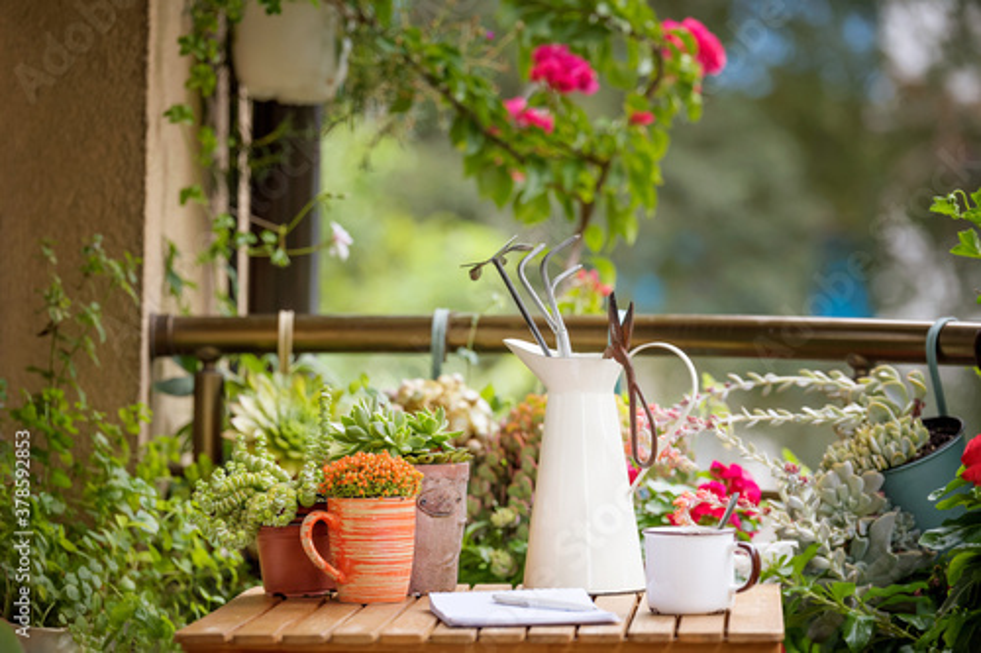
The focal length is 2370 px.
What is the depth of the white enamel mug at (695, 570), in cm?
231.1
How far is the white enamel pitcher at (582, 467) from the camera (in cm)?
247.0
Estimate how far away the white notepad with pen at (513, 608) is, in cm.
229.3
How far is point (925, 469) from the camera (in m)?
2.73
